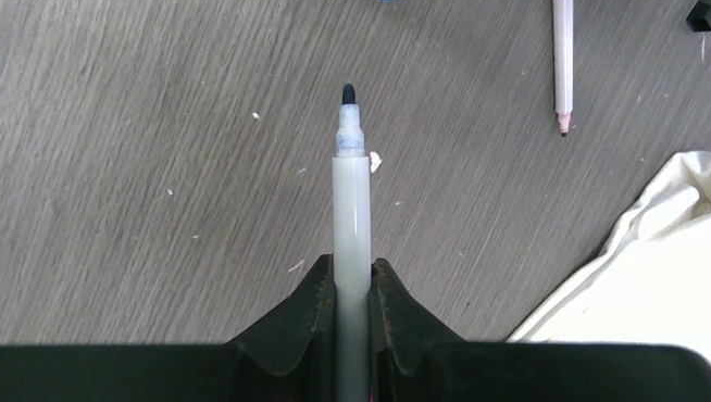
**Check which of pixel <538, 273> and pixel <109, 276> is farther from the camera. Answer in a sentence.**
My answer is pixel <538, 273>.

**Work out how far pixel <153, 91> is from the camera's viewpoint. In meters, please. Tell me briefly.**
Roughly 0.189 m from the viewpoint.

**If you measured straight from pixel <109, 276> to pixel <538, 273> with a ruler, what would you get? In meters, please. Answer in a sentence.**
It comes to 0.248 m.

**Has pixel <69, 107> got more than 0.093 m of space between it and the camera? (yes/no)**
yes

**For this image, determine the depth of pixel <303, 301>. In meters, please. Tell me briefly.**
0.103 m or so.

**Figure out whether pixel <88, 264> or pixel <76, 379> is nearer the camera. Tell me briefly.**
Pixel <76, 379>.

**Between pixel <153, 91> and pixel <303, 301>, what's the distance? In meters, please. Tell me briefly.**
Around 0.129 m.

**what is distance between pixel <76, 379> and pixel <88, 264>
In meters, please. Answer in a sentence.**
My estimate is 0.191 m.

